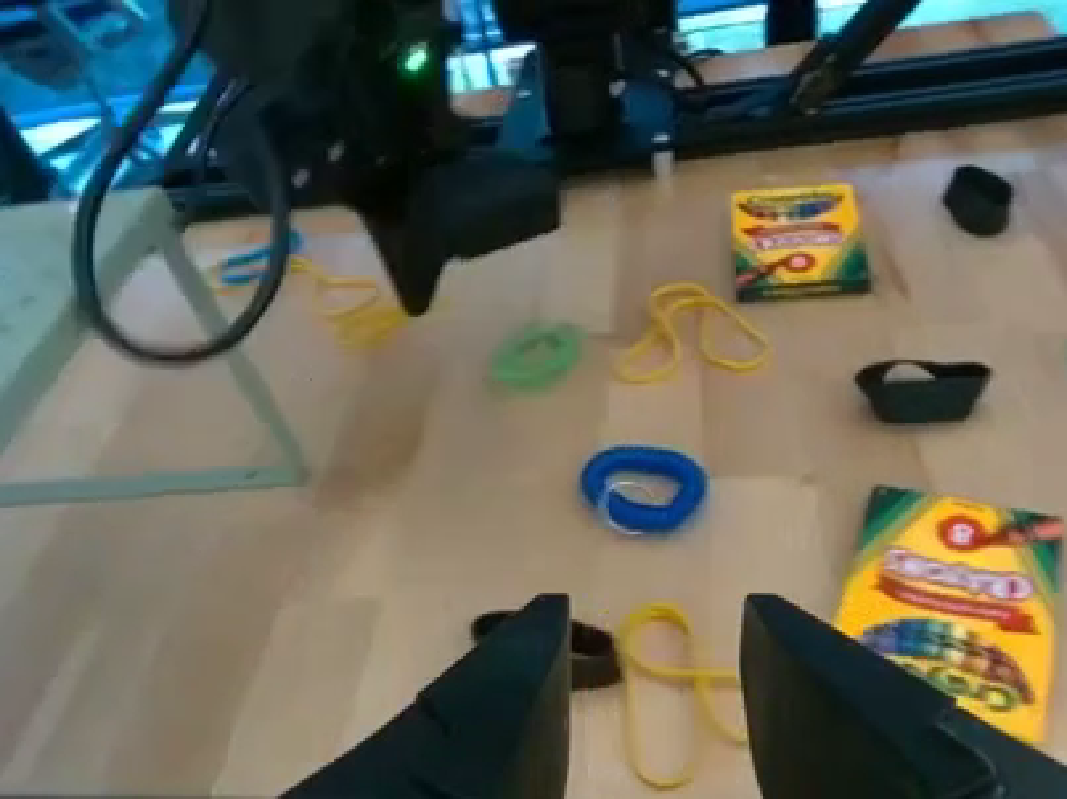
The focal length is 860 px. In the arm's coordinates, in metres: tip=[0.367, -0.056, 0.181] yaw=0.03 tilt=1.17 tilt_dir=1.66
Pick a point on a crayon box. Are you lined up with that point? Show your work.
Crayon box: at (946, 607)
Where the gripper would land, going straight down: below the picture
Offset right in the picture ≈ 0.099 m
Offset up in the picture ≈ 0.128 m
Picture right, in the arm's axes = (cos(yaw), sin(yaw)) = (cos(0.03), sin(0.03)) = (1.000, 0.030)
Picture up, in the arm's axes = (-sin(yaw), cos(yaw)) = (-0.030, 1.000)
Move = offset right · picture right + offset up · picture up = 0.099 · (1.000, 0.030) + 0.128 · (-0.030, 1.000) = (0.095, 0.131) m
New position = tip + move = (0.367, -0.056) + (0.095, 0.131) = (0.462, 0.075) m
Length of the move = √(0.095² + 0.131²) = 0.162 m
Lined up (within 0.02 m)? 0.162 ≥ 0.02, so no
